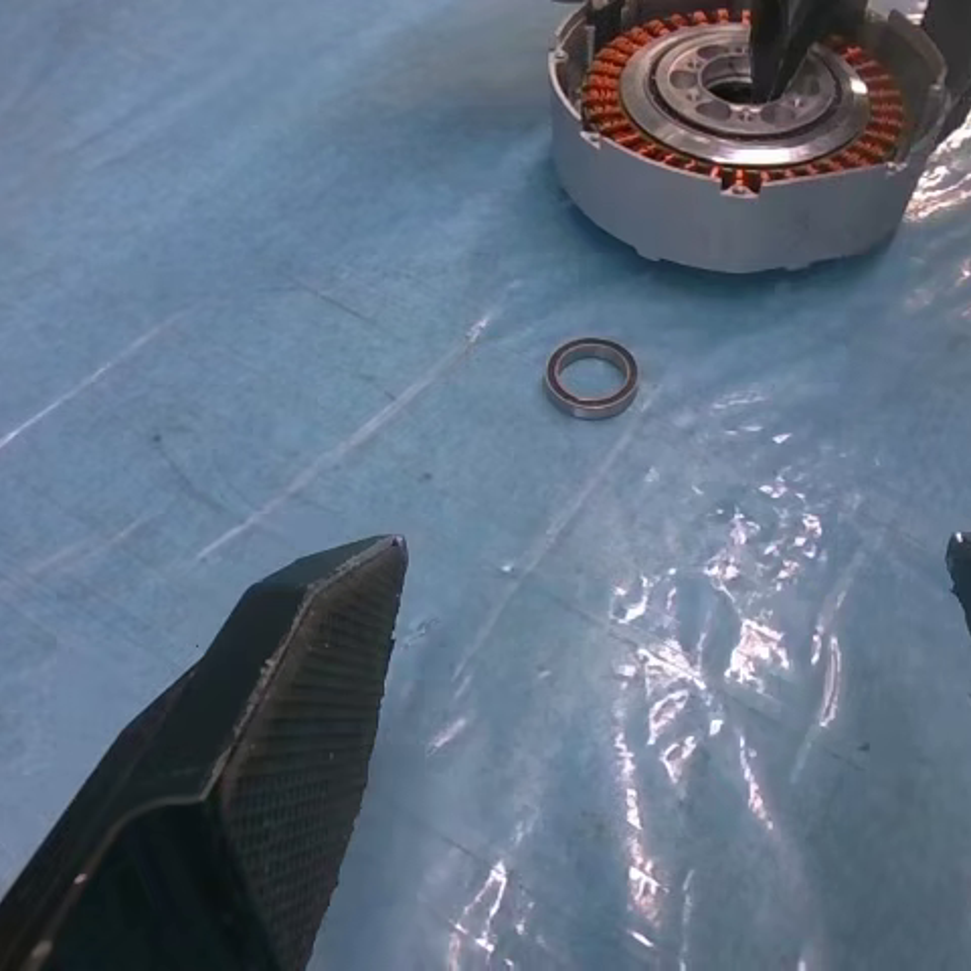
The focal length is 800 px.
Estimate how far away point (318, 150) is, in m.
0.215
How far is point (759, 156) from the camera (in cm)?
17.6
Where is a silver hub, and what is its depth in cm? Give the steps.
Pixel: (688, 81)
Edges: (628, 64), (861, 132)
Apparent size = sqrt((861 - 628)^2 + (132 - 64)^2) = 243 px
Physical size: about 5.9 cm
Depth = focal length * physical size / apparent size = 800 * 5.9 / 243 = 19.4 cm
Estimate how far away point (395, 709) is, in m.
0.134
